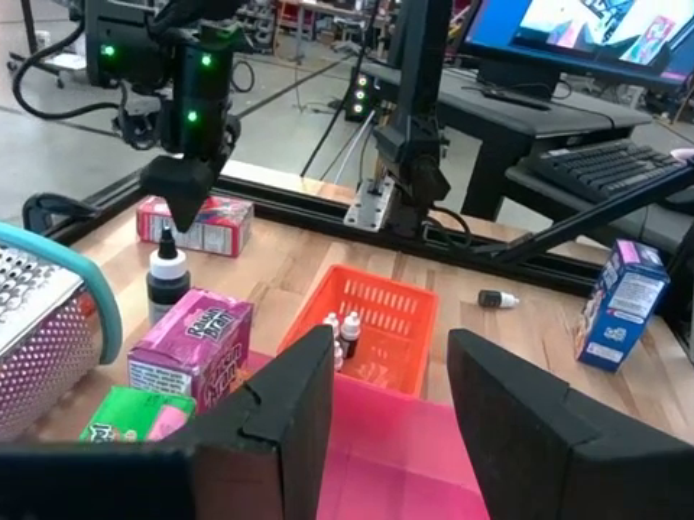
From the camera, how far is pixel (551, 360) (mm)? Roughly 498mm from the viewpoint.
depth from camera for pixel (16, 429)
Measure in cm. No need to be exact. Around 29cm.
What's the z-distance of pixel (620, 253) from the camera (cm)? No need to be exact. 47cm, roughly.
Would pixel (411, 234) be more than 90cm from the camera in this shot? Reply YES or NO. NO
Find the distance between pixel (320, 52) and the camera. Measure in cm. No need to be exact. The depth is 571cm.
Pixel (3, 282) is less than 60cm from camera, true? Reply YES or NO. YES
